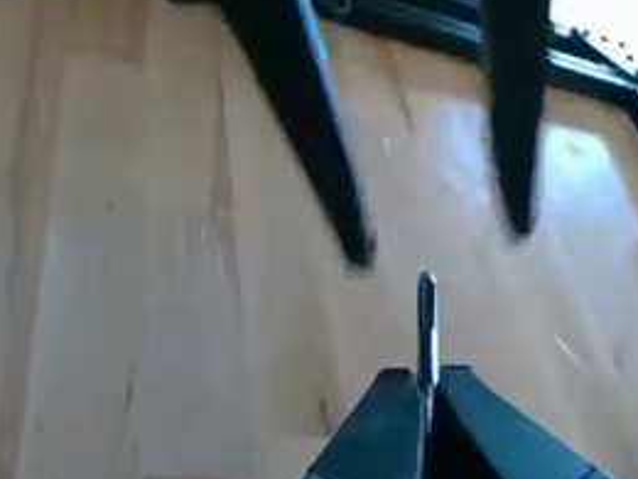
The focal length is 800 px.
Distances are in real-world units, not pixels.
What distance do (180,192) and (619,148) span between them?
1.255ft

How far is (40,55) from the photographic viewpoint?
0.43 m

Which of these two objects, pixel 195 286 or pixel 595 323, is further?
pixel 595 323

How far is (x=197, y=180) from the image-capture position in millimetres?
414

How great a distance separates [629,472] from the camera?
38.6 centimetres

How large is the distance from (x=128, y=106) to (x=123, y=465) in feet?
0.69

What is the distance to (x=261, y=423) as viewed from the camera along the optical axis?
32.8 centimetres

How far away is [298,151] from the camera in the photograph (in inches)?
5.15

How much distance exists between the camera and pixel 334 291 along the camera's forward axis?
0.40 m

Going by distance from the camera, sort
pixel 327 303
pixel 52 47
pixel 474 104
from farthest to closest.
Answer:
pixel 474 104
pixel 52 47
pixel 327 303

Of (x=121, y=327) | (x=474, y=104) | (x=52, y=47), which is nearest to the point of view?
(x=121, y=327)

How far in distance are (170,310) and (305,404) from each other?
72 mm

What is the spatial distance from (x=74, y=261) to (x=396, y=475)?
0.30m

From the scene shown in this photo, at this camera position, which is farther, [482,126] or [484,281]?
[482,126]

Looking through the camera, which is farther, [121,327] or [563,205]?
[563,205]

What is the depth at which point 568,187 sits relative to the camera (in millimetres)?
550

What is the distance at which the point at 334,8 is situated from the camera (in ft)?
1.88

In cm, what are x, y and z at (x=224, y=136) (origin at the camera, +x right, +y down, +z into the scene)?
(-5.2, -5.7, 44.6)

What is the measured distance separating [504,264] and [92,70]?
0.844ft

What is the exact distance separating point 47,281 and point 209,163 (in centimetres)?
12.1

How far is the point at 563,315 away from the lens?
1.484 feet

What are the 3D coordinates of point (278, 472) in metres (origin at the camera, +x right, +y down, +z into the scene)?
(-0.016, 0.093, 0.315)

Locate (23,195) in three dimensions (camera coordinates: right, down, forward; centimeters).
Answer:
(-13.3, -2.0, 36.5)
